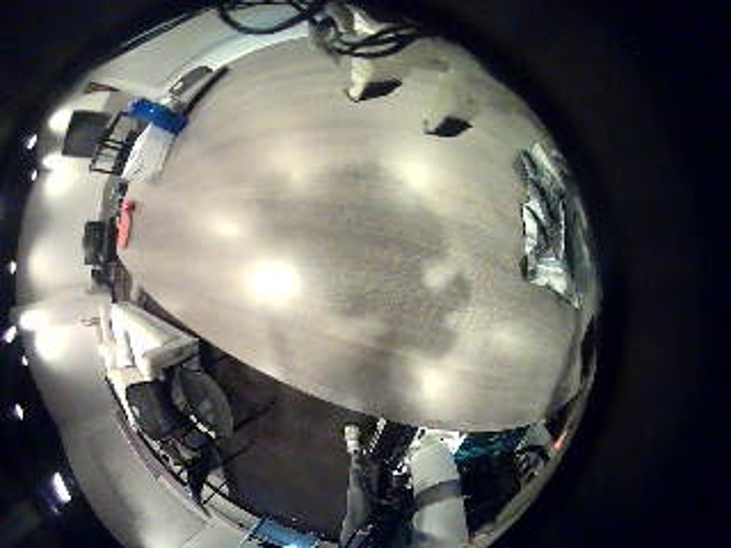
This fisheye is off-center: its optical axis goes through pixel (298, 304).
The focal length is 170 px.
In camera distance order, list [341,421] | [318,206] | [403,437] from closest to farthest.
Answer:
[318,206] → [403,437] → [341,421]

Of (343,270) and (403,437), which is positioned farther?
(403,437)

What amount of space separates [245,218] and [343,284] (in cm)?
18.5

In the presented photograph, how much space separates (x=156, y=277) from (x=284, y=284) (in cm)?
39.3

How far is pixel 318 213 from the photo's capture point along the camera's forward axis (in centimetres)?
20.6

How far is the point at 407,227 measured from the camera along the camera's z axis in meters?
0.17

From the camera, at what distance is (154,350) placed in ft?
3.21

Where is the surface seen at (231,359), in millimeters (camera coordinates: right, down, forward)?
(-559, 474, 1357)

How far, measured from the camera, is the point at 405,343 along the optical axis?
184 millimetres

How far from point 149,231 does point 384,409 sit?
27.61 inches

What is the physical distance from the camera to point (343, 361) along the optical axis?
216 millimetres

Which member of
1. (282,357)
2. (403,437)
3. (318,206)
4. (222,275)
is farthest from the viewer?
(403,437)

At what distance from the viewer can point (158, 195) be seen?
36.0cm

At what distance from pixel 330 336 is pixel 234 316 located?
0.529 ft

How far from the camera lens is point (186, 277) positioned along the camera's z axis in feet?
1.05

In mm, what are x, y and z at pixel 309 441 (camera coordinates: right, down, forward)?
(98, 1155, 1182)

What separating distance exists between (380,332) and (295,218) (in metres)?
0.18

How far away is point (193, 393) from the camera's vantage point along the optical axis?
1.02m

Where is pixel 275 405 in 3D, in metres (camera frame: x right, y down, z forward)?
(-0.183, 0.825, 1.256)

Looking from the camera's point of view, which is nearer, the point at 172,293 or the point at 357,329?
the point at 357,329

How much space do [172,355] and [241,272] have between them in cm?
125.7

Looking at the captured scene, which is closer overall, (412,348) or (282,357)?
(412,348)

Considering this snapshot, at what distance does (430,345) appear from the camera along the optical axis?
172 millimetres
